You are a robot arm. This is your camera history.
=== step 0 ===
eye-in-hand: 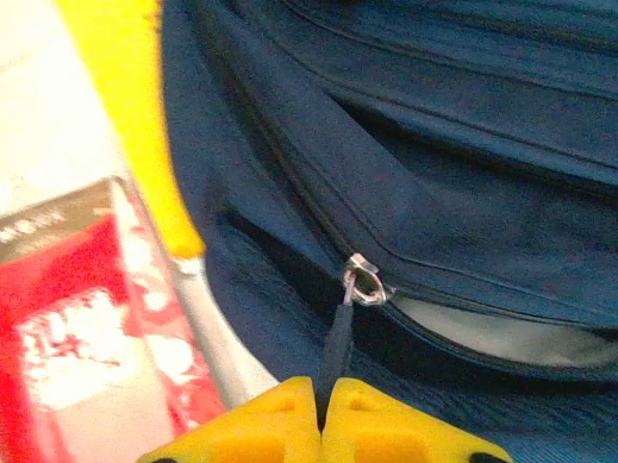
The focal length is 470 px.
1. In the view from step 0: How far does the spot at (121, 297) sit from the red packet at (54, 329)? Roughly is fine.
1 in
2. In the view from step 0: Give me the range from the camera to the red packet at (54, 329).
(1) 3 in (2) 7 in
2
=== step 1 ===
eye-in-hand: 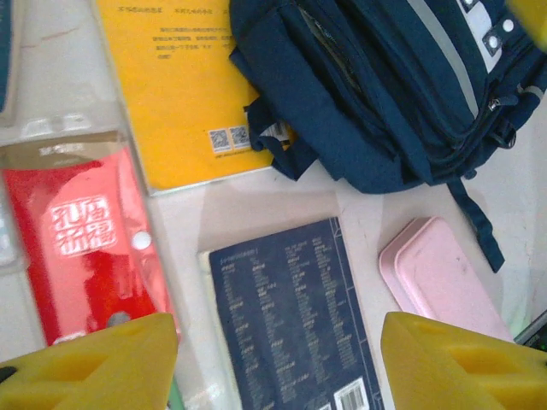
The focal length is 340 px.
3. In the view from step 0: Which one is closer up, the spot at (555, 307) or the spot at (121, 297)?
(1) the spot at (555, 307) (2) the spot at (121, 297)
1
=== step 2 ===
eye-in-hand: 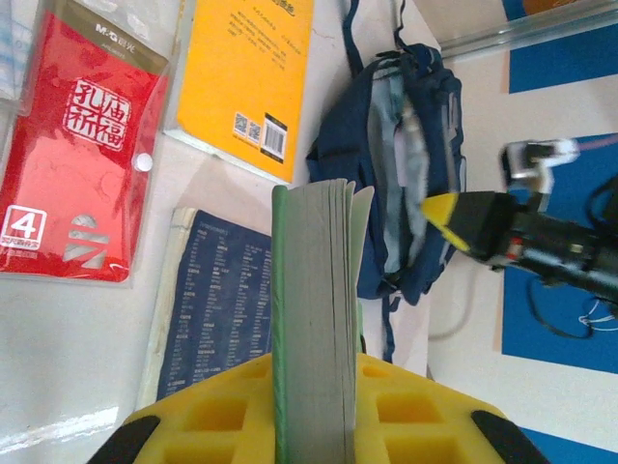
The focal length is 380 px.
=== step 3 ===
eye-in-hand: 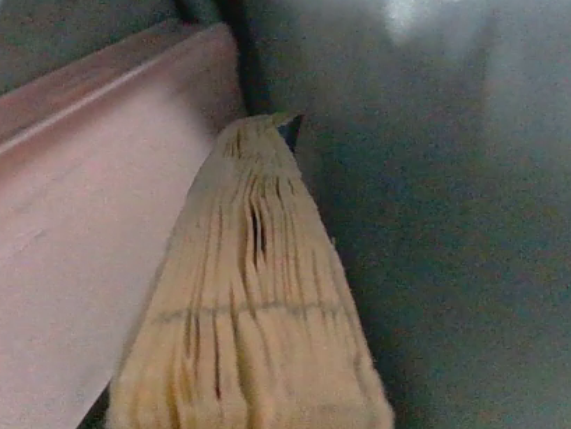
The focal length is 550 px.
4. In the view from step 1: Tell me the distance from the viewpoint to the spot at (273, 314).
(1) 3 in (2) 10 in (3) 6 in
2
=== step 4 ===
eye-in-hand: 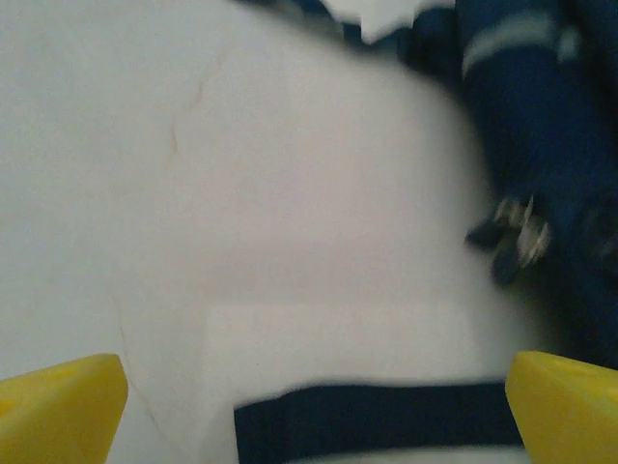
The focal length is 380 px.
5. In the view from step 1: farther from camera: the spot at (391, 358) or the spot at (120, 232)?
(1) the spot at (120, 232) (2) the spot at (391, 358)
1
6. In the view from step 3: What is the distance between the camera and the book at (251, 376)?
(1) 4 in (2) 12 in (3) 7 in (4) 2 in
4
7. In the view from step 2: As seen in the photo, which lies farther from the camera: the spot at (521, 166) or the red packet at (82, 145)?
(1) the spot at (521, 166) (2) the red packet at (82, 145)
1
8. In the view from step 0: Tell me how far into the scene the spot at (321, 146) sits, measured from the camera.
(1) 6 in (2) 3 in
1
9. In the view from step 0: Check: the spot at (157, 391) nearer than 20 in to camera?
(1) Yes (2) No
1
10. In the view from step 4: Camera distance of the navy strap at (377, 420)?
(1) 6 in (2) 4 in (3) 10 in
1
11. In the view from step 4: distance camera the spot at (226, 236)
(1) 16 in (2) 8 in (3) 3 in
2
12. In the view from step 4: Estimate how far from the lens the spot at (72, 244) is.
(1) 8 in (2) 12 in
1
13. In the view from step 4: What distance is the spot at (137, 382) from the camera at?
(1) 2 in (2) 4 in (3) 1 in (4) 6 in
4
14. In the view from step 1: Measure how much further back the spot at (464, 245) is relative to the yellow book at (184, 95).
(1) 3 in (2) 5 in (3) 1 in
2
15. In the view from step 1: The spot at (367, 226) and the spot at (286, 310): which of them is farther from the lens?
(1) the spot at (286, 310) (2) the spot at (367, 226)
2
